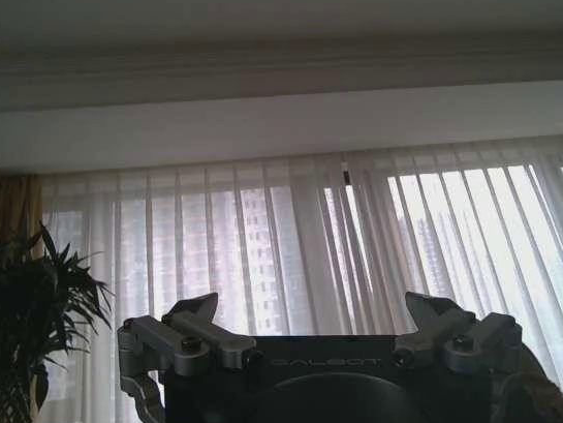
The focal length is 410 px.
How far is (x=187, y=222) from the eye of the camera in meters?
2.604

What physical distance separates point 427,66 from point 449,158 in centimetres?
110.8

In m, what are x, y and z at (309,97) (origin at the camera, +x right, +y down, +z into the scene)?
(0.138, -0.560, 1.989)

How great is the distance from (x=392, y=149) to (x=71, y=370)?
2.482 m

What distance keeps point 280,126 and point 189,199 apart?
2.669 ft

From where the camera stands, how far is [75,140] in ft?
6.946

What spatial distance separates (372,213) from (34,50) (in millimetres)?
2097

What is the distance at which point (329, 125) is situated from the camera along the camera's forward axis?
232.3 centimetres

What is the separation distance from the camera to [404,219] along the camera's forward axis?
276.6 centimetres

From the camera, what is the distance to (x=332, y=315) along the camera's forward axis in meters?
2.475

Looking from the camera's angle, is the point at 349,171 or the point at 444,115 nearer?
the point at 444,115

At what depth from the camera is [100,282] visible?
193.2 cm

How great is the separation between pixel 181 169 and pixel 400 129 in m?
1.439

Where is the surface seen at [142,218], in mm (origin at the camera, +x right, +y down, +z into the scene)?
(-883, 45, 2594)

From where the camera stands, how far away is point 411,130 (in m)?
2.517

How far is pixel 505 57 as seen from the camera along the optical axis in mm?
2087

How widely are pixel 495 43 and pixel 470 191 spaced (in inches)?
43.48

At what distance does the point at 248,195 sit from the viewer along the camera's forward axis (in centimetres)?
270.4

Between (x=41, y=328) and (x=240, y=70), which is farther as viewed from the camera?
(x=240, y=70)

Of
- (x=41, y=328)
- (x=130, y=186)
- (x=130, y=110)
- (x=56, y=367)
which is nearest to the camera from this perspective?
(x=41, y=328)

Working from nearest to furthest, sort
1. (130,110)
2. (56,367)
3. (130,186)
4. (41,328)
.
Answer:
(41,328) < (130,110) < (56,367) < (130,186)

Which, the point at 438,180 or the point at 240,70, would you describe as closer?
the point at 240,70

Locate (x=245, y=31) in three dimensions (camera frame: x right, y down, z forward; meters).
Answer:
(-0.167, -0.833, 1.868)
